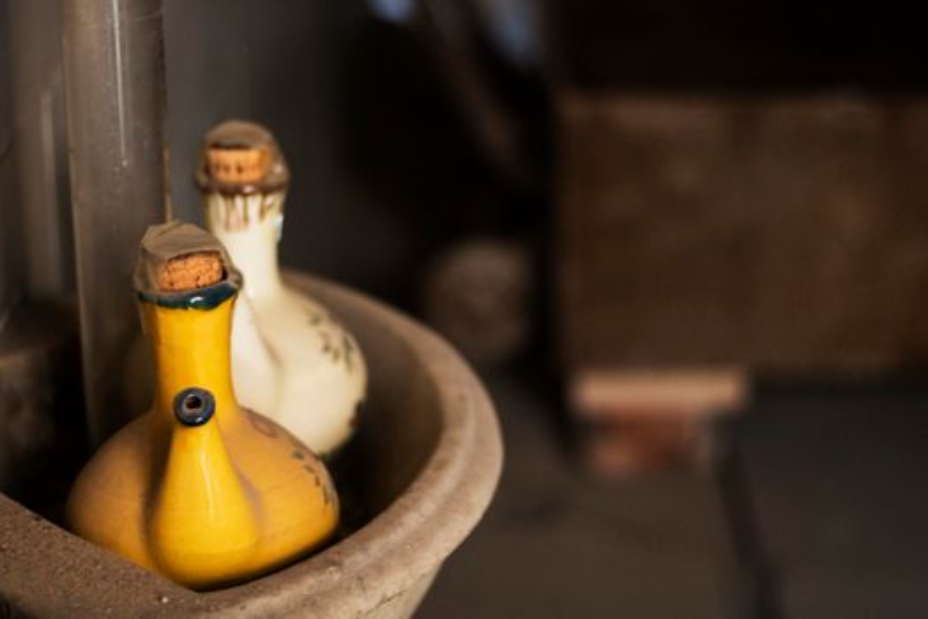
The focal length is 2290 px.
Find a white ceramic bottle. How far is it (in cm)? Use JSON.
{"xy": [271, 312], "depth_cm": 127.1}
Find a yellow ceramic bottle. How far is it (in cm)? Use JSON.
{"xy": [198, 443], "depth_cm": 108.6}
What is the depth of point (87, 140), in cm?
119.6
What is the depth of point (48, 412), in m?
1.28
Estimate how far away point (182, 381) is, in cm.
110.8
